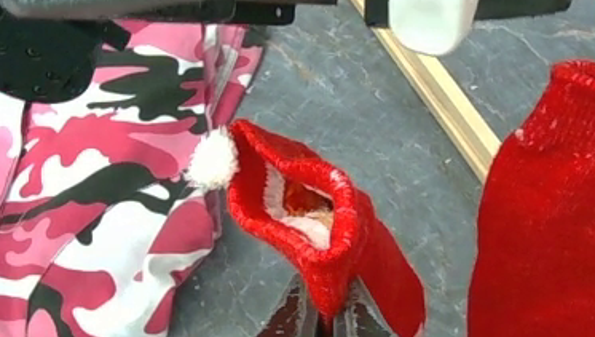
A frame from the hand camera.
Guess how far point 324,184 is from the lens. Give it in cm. About 13.6 centimetres.
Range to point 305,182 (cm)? Maybe 14.1 centimetres.
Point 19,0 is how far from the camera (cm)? That's 15.9 centimetres.
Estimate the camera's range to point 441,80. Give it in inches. That's 21.7 inches.
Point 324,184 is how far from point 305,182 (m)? approx 0.007 metres
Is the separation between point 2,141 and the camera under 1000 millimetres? yes
